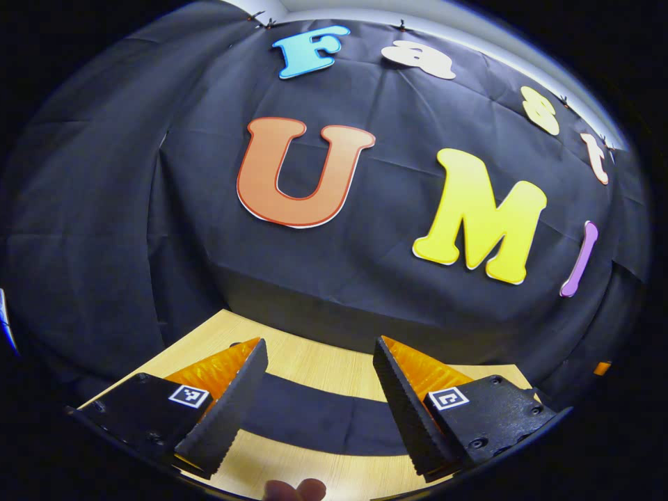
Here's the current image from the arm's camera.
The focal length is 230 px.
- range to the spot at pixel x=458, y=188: 18in
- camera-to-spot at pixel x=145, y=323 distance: 19in
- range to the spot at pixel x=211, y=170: 21in
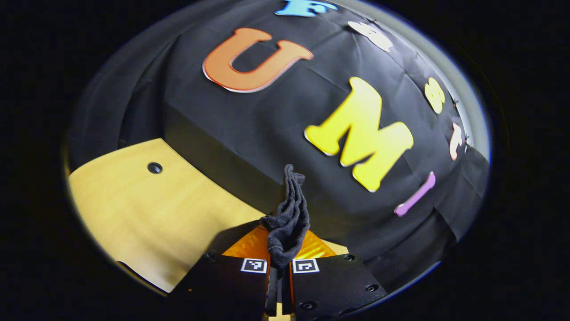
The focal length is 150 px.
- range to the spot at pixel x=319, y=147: 16in
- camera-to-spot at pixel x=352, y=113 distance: 14in
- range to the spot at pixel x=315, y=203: 18in
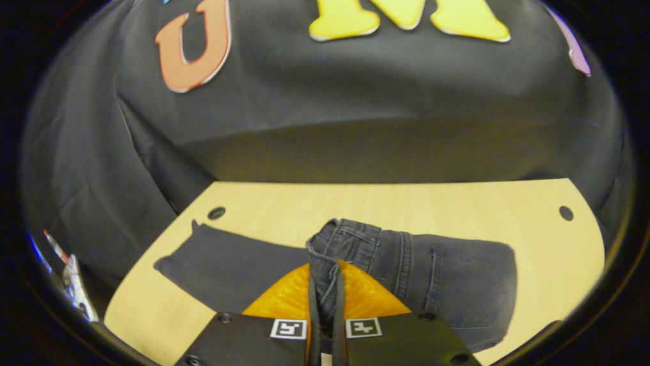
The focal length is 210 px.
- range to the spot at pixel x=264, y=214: 18in
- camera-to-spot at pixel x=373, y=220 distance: 15in
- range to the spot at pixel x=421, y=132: 14in
